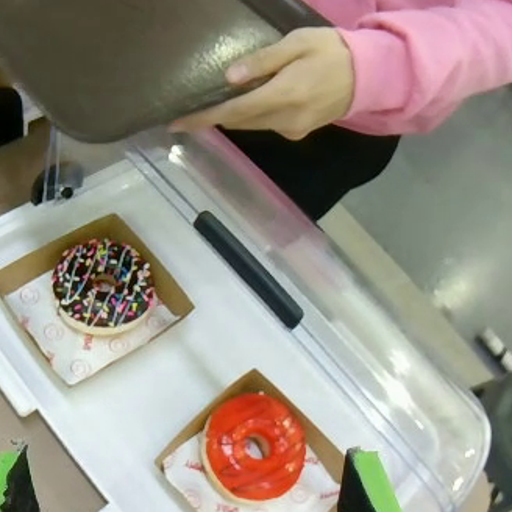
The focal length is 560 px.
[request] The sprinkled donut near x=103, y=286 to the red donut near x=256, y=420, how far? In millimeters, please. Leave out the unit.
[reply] 179
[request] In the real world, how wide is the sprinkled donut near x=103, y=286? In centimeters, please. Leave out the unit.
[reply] 8.9
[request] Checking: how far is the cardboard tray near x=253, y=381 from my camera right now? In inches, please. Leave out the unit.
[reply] 19.5
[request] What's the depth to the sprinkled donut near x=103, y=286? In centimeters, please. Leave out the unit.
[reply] 50.2
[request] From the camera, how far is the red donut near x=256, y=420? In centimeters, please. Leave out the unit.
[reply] 47.1
